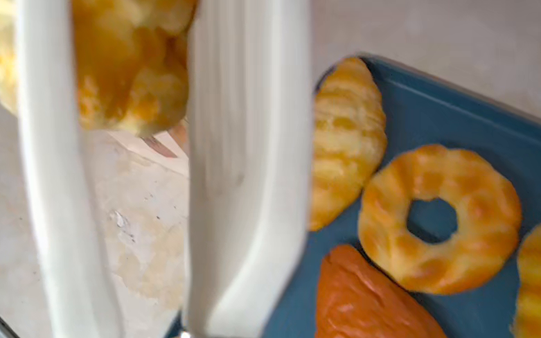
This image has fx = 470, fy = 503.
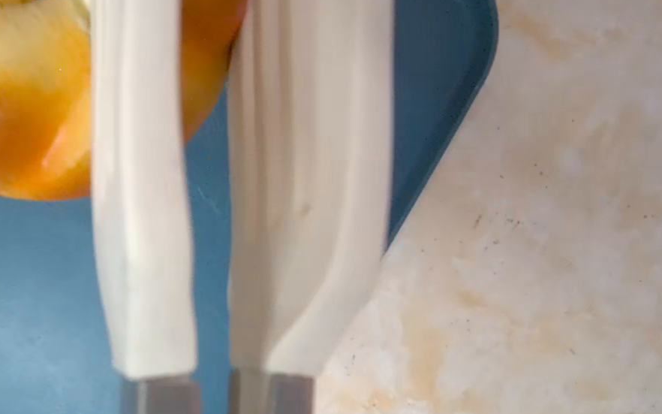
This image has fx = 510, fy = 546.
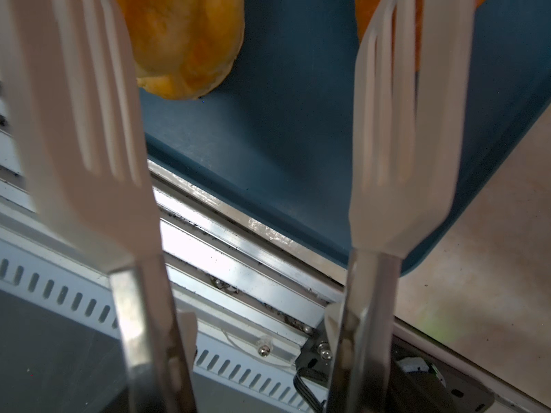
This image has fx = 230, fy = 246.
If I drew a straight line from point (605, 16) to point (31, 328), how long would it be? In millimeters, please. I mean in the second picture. 325
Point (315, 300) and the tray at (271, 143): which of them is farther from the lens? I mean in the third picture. point (315, 300)
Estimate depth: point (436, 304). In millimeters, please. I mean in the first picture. 389
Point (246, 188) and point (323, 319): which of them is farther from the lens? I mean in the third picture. point (323, 319)
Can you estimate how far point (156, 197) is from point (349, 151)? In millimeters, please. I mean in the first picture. 181
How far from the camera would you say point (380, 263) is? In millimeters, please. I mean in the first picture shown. 384
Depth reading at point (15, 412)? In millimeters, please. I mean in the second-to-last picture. 213
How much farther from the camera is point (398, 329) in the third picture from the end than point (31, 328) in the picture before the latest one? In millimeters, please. 133
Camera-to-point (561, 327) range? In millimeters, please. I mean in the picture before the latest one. 329
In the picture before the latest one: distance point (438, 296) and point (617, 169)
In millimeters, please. 116
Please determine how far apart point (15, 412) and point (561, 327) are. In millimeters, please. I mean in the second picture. 306
